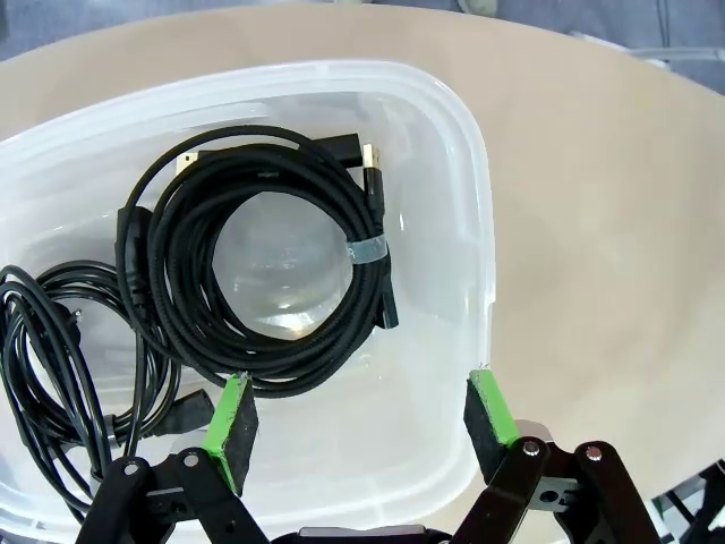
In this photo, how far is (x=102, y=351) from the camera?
241mm

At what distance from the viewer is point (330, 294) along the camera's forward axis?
0.837 ft

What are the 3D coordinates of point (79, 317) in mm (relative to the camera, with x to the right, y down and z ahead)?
(-188, 25, 229)

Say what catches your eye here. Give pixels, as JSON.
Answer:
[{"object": "clear bin", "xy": [482, 251]}]

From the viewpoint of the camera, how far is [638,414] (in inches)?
15.07

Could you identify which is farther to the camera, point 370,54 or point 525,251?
point 525,251

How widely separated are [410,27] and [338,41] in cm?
4.5

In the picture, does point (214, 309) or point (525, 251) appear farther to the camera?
point (525, 251)

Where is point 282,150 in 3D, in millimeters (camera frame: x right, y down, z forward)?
(-39, -64, 195)

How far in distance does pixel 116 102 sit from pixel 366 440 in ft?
0.963

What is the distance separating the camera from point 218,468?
9.9cm

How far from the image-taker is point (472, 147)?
0.420 feet

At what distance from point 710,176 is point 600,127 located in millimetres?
167

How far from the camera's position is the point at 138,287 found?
0.194m

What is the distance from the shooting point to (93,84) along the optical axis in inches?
7.51

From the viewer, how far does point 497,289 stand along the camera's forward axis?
0.286m

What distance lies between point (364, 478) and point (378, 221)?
144mm

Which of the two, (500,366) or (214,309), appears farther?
(500,366)
